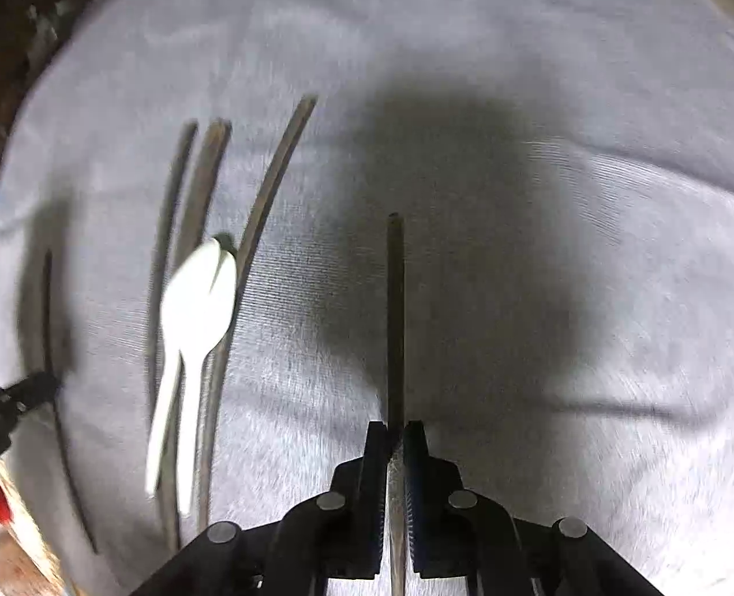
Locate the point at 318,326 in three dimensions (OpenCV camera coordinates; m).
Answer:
(-0.021, 0.012, 0.156)

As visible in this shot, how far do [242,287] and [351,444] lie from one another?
0.090 m

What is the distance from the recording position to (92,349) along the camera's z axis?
18.7 cm

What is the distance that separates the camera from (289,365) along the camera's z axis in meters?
0.157

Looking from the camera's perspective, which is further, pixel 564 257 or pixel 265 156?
pixel 265 156

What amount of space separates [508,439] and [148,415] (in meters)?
0.197

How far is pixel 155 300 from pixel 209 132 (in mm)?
101

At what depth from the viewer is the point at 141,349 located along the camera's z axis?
0.179 m

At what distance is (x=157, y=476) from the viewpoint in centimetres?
17.0

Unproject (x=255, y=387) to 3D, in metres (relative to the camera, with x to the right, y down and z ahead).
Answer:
(-0.053, 0.042, 0.160)

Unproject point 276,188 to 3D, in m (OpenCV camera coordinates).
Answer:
(-0.044, -0.054, 0.165)

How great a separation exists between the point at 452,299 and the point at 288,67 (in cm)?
15.7

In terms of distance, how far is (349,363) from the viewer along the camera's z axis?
152 millimetres

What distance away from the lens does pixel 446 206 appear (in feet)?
0.482

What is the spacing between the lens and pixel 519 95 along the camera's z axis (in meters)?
0.140

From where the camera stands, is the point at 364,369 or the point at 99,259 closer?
the point at 364,369

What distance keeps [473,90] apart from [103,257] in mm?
242

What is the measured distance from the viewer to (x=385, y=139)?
154 mm

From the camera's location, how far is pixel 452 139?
14.8 cm

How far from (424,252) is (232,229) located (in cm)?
9.5
